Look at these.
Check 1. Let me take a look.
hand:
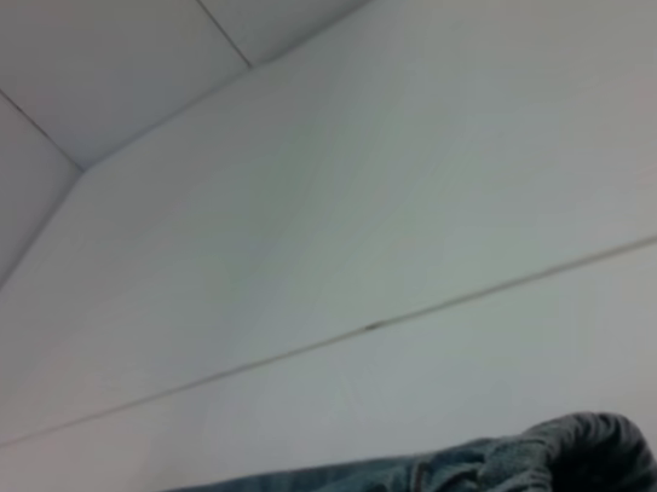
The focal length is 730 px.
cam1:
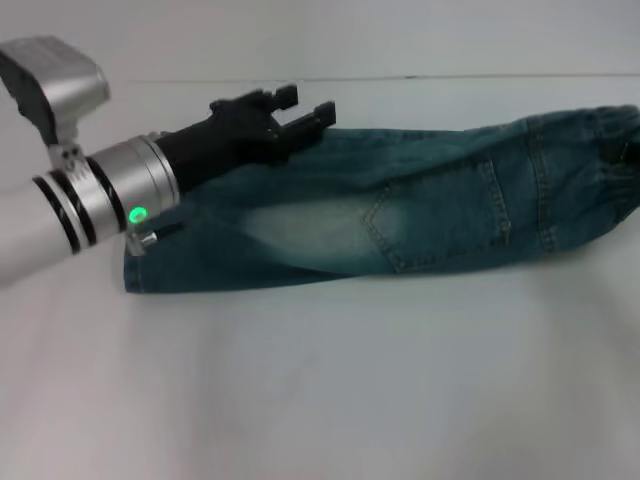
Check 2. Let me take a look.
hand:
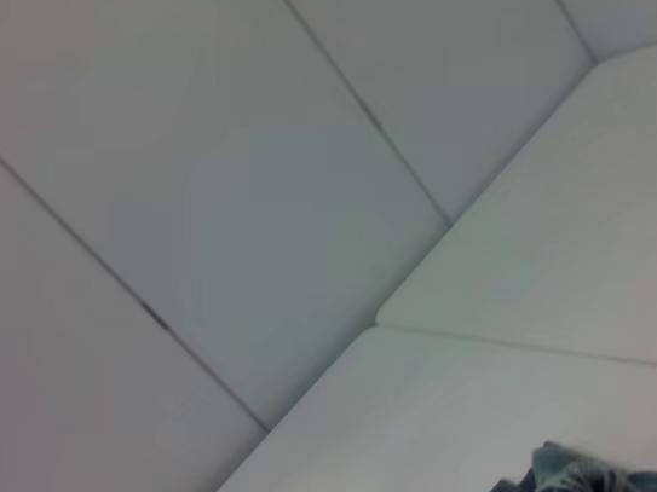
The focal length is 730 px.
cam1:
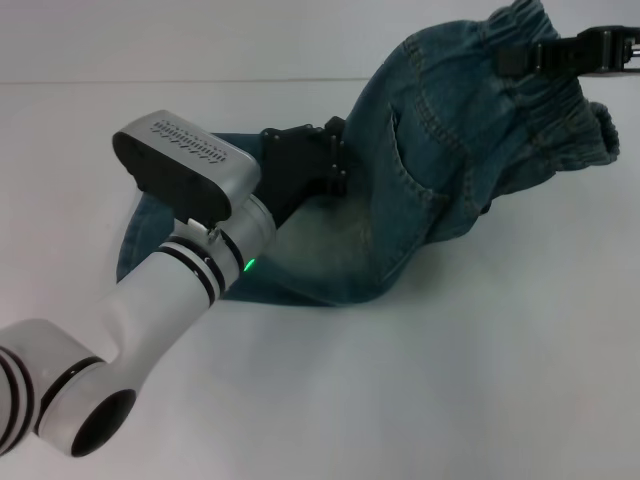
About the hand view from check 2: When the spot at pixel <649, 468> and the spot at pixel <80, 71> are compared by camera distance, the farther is the spot at pixel <80, 71>.
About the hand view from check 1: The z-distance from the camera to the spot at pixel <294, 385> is 46 cm.
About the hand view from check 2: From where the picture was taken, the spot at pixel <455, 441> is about 65 cm away.
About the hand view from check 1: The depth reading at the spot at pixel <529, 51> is 58 cm.
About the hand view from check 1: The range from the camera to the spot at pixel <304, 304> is 52 cm.
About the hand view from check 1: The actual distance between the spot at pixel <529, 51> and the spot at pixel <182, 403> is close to 38 cm.
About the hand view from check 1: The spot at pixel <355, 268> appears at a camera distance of 51 cm.
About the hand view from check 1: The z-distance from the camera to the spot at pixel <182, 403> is 53 cm.
